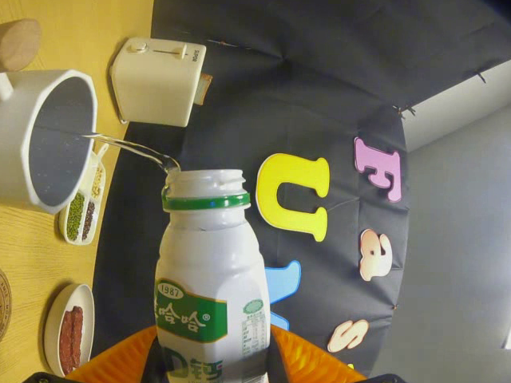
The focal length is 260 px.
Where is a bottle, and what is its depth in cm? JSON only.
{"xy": [211, 299], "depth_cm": 9.3}
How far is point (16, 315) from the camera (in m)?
0.223
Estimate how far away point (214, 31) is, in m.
0.875
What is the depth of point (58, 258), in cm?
37.8
